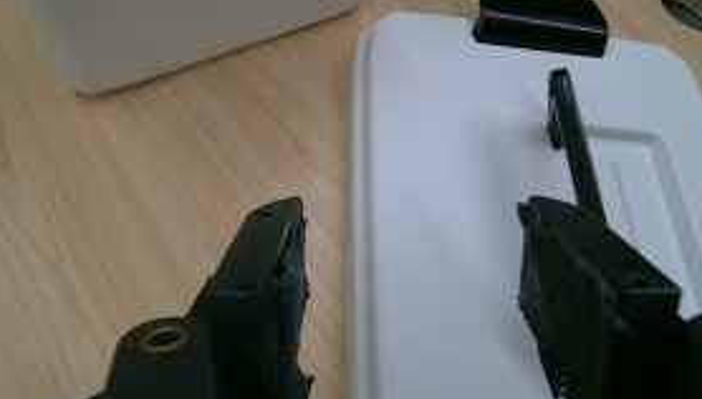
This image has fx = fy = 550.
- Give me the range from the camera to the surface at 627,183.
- 24.7 cm.
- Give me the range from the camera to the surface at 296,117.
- 26.3 cm.
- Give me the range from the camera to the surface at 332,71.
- 27.9 cm.
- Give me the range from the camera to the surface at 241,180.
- 24.3 cm.
